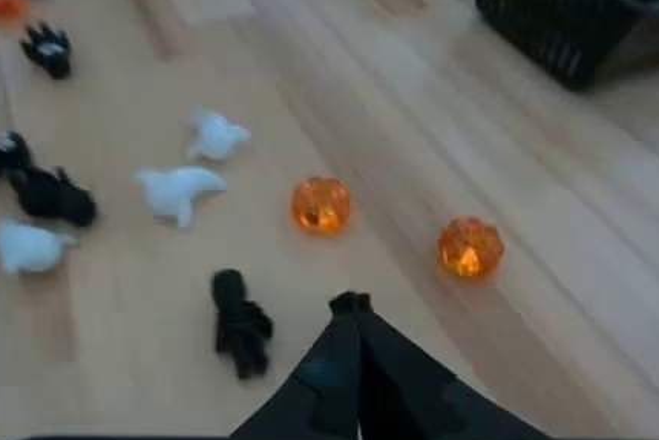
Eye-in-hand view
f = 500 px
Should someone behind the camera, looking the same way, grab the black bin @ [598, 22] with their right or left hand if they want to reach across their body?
Left.
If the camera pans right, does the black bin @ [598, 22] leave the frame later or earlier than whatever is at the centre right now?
Later.
